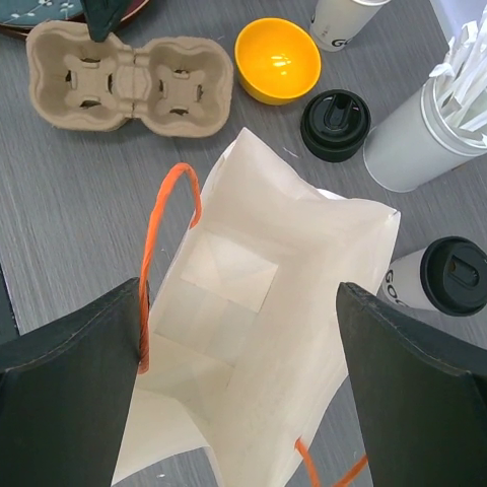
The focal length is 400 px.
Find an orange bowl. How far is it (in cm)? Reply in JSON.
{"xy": [276, 59], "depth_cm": 53.0}
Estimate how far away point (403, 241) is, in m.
0.553
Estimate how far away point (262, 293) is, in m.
0.466
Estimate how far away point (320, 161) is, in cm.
54.6
